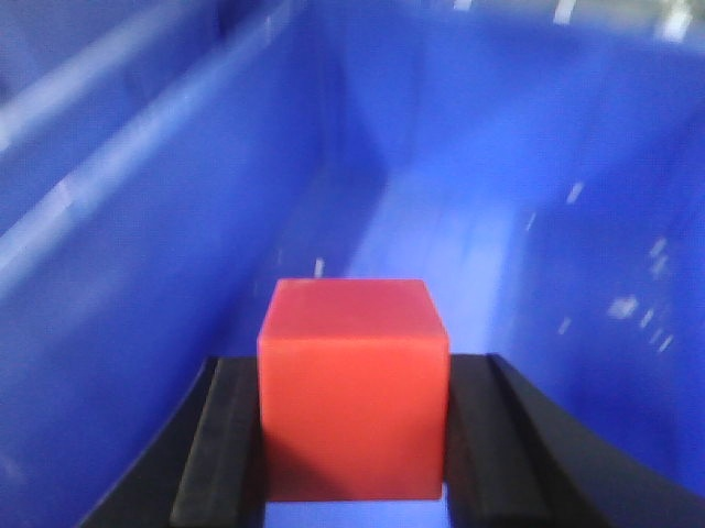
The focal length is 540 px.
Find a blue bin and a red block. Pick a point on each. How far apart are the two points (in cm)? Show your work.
Blue bin: pixel (202, 151), depth ≈ 32.6 cm
Red block: pixel (356, 360), depth ≈ 9.5 cm
Gap in the image plane ≈ 11.8 cm
Depth gap = 32.6 − 9.5 = 23.1 cm
Straight-line distance = √(gap in the image plane² + depth gap²) = √(11.8² + 23.1²) = 25.9 cm
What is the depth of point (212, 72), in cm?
34.0
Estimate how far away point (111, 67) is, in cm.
34.0
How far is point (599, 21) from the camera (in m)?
0.386
